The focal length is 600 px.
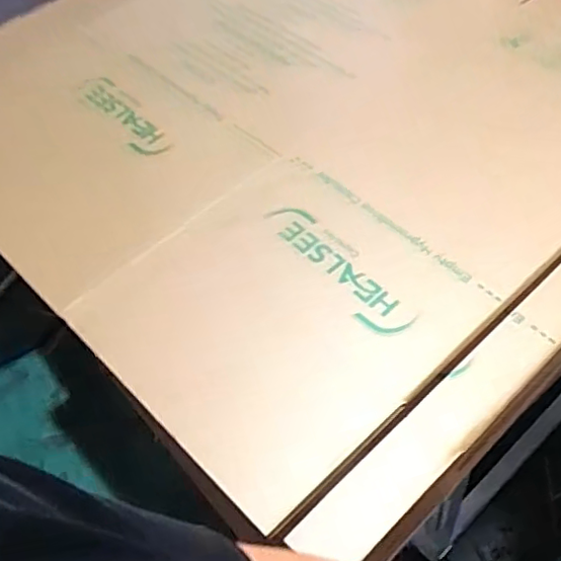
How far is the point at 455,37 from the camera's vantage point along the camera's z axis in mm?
1061

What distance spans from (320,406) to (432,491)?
0.159 metres

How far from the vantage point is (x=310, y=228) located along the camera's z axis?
80.7 cm

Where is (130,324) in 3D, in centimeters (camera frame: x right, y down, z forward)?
(-17.7, 5.8, 76.7)

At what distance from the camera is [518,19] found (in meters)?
1.101

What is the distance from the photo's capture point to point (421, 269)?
74.4cm

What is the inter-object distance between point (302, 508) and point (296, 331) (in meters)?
0.219

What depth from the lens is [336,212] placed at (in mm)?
821

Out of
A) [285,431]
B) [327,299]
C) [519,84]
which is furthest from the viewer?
[519,84]

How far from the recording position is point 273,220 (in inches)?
32.49

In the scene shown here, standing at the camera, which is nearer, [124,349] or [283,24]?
[124,349]

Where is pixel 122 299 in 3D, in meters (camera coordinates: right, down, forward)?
(-0.189, 0.028, 0.783)

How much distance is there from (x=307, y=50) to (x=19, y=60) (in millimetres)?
484

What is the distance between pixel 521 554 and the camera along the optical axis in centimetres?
133.9

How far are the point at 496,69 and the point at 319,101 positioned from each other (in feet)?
0.999

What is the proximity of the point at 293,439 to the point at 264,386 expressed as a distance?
74 mm

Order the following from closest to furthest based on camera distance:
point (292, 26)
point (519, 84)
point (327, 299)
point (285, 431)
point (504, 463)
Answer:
point (285, 431)
point (327, 299)
point (519, 84)
point (292, 26)
point (504, 463)

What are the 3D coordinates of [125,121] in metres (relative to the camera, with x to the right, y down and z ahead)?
(-0.233, -0.243, 1.028)

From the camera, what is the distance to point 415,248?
765mm

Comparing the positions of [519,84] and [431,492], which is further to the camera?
[519,84]

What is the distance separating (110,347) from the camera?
752 mm

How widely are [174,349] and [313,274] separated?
0.192m

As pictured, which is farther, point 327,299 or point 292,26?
point 292,26
